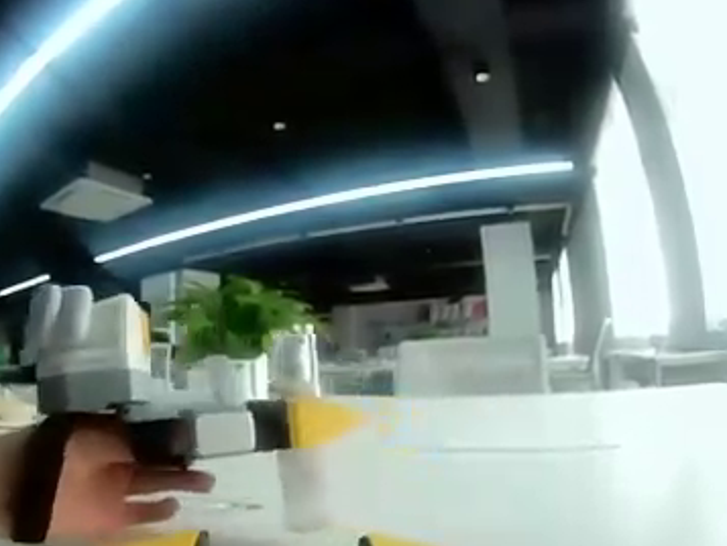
[INFO] foreground pick, the spot at pixel (585, 172) vs the spot at pixel (626, 241): the spot at pixel (626, 241)
[INFO] measured depth of the spot at pixel (151, 443): 0.19 metres
[INFO] the spot at pixel (275, 39) distance from lens: 2.32 metres
[INFO] the spot at pixel (544, 111) distance from viewpoint: 3.14 metres
[INFO] the spot at pixel (249, 119) camera distance: 3.02 metres
[INFO] estimated depth of the spot at pixel (389, 434): 0.64 metres
[INFO] dist the spot at pixel (151, 443) to the spot at pixel (626, 241): 3.65 metres
[INFO] 3D dist the spot at pixel (585, 172) to the spot at pixel (389, 434): 4.29 metres
